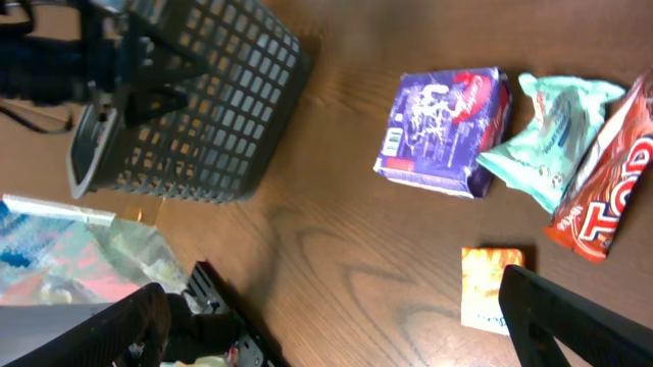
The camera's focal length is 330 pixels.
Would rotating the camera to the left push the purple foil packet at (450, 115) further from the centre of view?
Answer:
yes
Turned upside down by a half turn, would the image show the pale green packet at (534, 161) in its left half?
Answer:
yes
